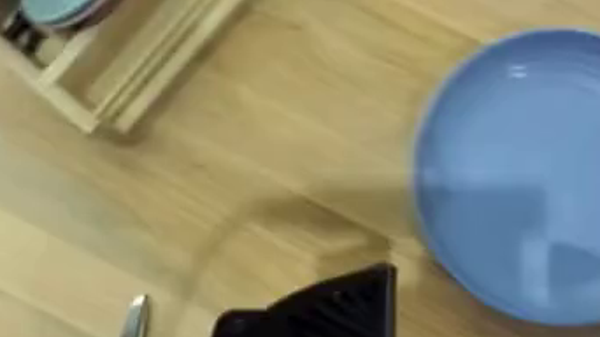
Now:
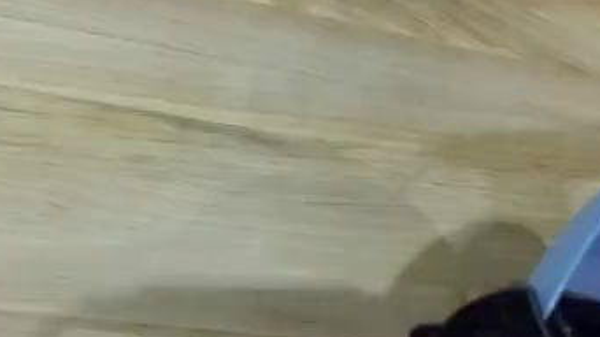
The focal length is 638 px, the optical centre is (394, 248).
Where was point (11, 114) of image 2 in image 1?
[397, 33]
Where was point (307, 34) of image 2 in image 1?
out of view
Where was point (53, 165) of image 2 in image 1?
[418, 92]
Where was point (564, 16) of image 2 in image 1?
out of view
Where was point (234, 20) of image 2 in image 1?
out of view
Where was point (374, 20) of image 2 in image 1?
out of view
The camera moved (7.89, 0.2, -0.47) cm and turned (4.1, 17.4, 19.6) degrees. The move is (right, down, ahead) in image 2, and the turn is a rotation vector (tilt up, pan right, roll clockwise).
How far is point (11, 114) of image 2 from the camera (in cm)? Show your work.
In image 1: (397, 33)
Lens distortion: small
With the camera's turn undone = (397, 33) rotated by (-4.1, -17.4, -19.6) degrees = (134, 116)
Parallax in x = 134 - 11 = 123 px
Pixels from centre = 134 - 394 = -260 px
Depth = (focal length · move right - pixels from centre · move ahead) / parallax = (638 · 7.89 - (-260) · (-0.47)) / 123 = (5033.82 - 122.2) / 123 = 4911.62 / 123 = 39.9 cm
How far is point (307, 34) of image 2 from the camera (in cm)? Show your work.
In image 1: out of view, so can't triangulate
Depth ≈ 45.9 cm
